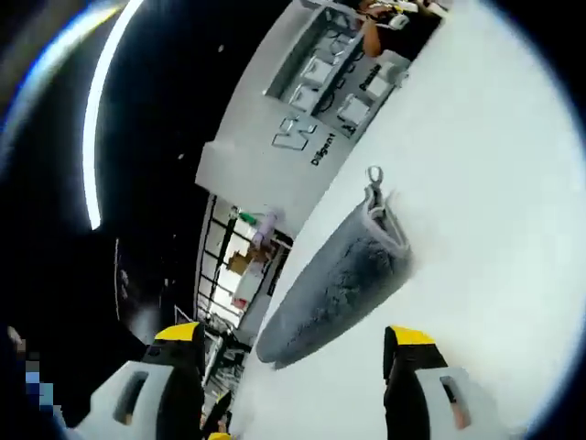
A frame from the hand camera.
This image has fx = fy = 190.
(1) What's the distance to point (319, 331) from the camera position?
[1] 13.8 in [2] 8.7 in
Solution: 2
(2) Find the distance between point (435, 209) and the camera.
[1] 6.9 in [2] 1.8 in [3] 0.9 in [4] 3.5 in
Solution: 1
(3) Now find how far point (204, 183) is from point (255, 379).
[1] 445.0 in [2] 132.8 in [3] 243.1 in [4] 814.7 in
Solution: 2
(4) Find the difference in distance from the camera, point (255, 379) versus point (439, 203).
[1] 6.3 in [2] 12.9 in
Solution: 1
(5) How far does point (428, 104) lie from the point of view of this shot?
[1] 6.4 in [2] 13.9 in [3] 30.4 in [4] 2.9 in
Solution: 2
